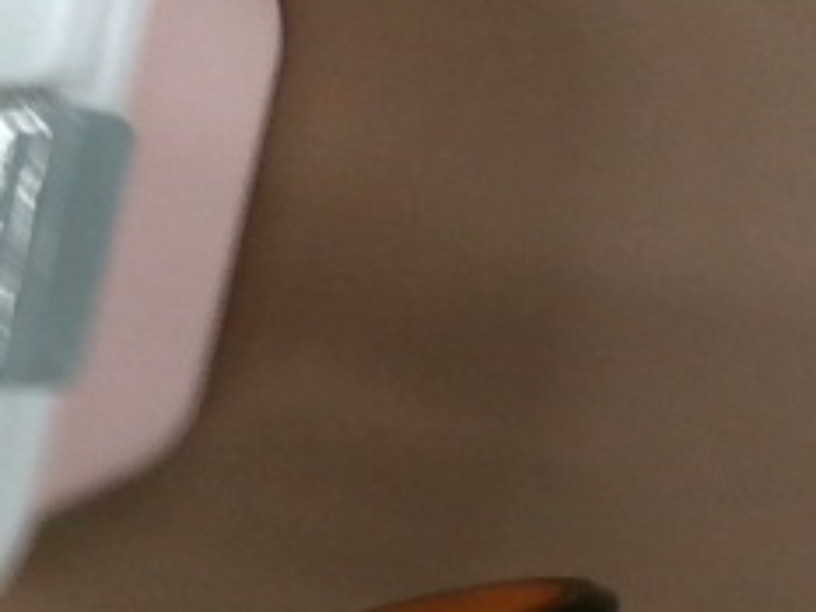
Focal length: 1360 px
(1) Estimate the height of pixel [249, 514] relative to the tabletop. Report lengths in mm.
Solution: It's 0 mm up.
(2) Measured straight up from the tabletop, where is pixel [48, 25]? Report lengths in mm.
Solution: Its height is 154 mm.
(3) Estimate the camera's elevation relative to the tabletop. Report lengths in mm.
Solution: The camera is at 420 mm.
